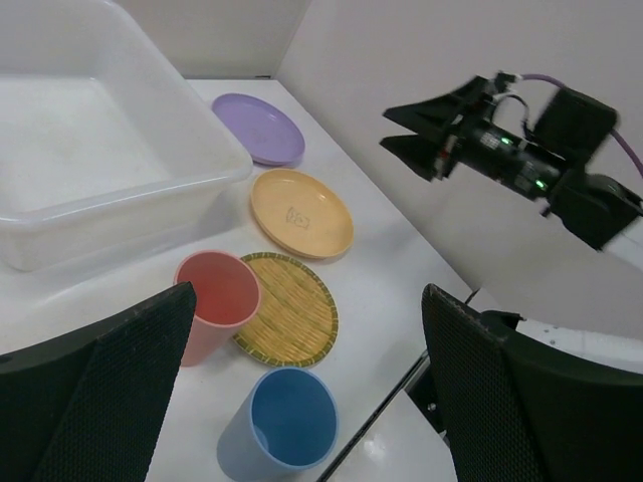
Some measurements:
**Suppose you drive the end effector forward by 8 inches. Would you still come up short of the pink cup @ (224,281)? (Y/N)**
N

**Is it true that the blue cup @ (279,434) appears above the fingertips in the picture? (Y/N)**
N

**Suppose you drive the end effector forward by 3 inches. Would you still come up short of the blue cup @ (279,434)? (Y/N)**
N

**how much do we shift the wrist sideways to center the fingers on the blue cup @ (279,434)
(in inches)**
1.5 to the left

